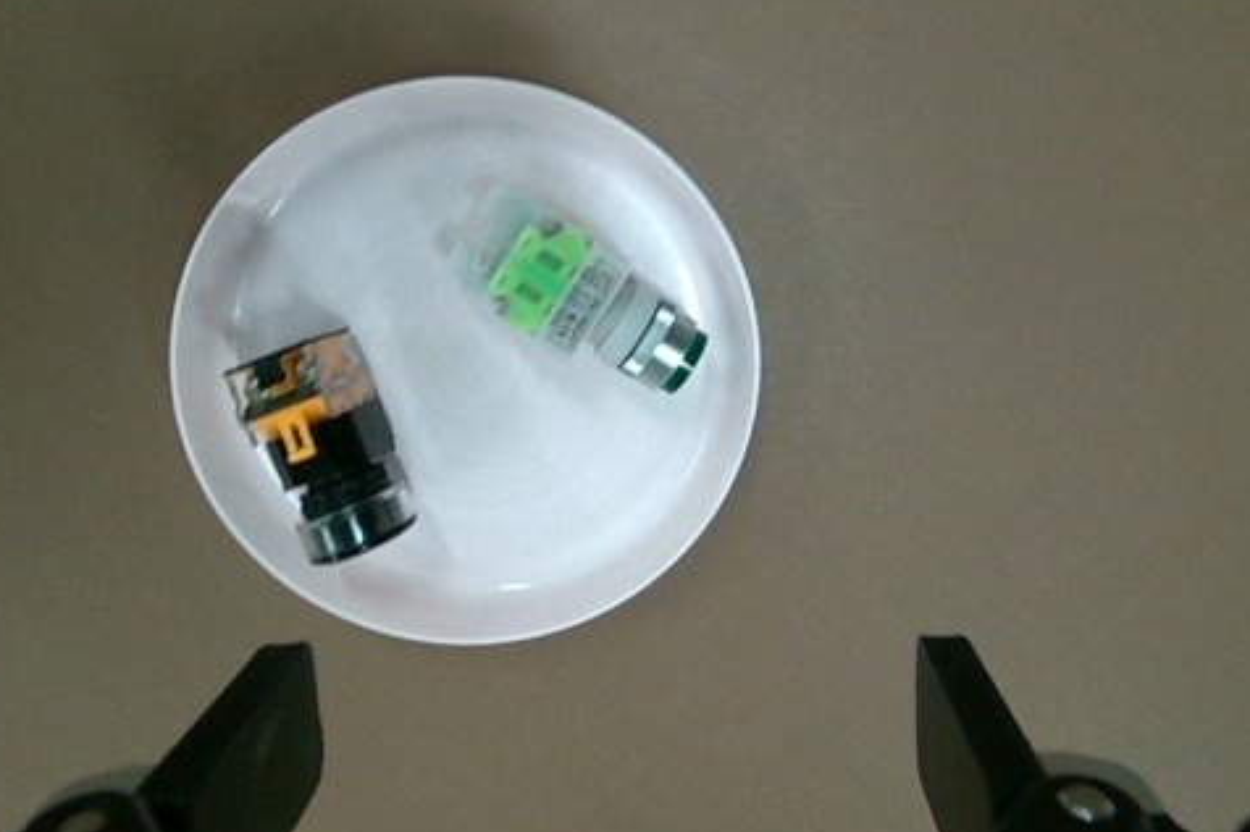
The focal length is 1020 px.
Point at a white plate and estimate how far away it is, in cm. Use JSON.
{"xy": [563, 478], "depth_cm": 34.5}
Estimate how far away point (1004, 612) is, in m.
0.37
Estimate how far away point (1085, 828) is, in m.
0.10
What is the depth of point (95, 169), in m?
0.32
